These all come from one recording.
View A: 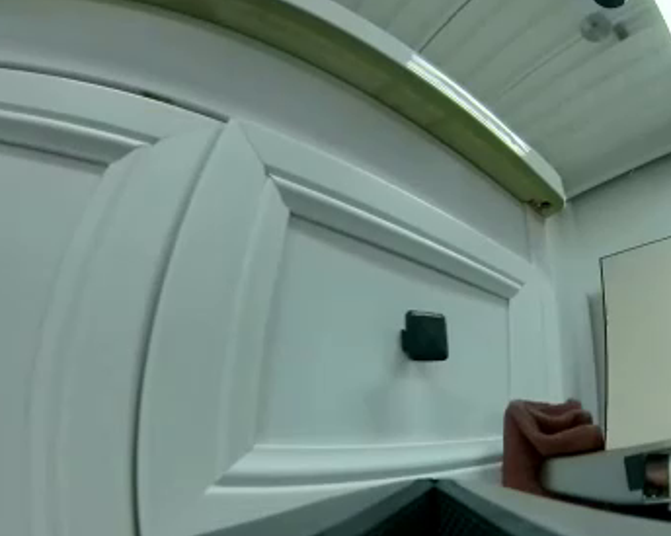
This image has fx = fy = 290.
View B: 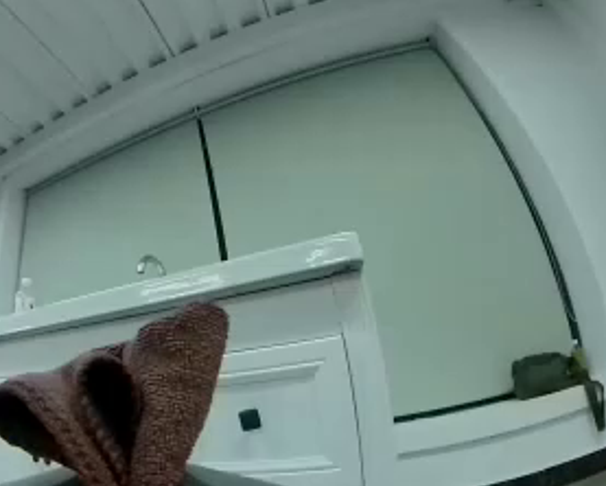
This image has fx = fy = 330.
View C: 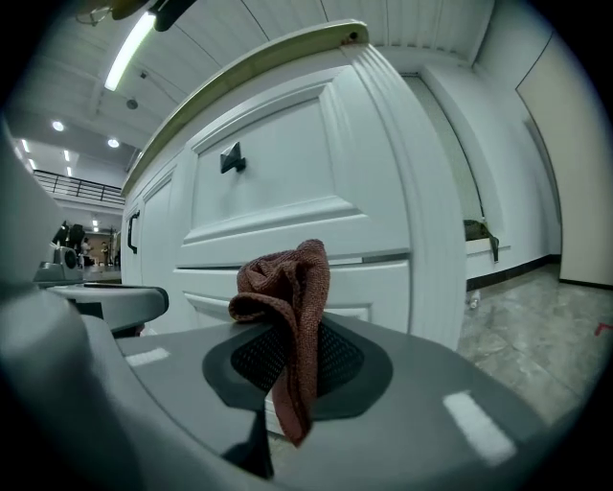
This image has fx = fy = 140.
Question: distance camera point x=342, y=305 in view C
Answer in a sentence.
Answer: I'd estimate 104 mm.

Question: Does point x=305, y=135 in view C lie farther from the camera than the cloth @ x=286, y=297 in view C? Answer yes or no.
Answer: Yes.

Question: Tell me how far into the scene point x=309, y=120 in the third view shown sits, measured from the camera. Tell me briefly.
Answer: Maybe 122 mm.

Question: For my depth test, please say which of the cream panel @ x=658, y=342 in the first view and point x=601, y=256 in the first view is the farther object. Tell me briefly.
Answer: point x=601, y=256 in the first view

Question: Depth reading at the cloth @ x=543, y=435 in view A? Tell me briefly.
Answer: About 126 mm.

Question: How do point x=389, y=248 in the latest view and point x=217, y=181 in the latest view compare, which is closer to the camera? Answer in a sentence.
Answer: Pretty sure it's point x=389, y=248 in the latest view.

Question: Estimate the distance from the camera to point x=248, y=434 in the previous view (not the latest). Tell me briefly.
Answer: Depth: 455 mm.

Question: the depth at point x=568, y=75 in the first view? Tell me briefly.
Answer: 1592 mm, roughly.

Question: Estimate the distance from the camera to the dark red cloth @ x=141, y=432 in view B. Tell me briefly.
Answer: Depth: 74 mm.

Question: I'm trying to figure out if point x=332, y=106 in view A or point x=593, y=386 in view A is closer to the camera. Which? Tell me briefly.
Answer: Going with point x=332, y=106 in view A.

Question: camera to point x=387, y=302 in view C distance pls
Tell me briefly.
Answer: Roughly 95 mm from the viewpoint.

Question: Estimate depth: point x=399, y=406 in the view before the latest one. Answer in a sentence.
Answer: That's 1479 mm.

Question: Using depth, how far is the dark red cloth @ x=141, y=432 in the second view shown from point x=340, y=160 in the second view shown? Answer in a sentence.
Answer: I get 2025 mm.

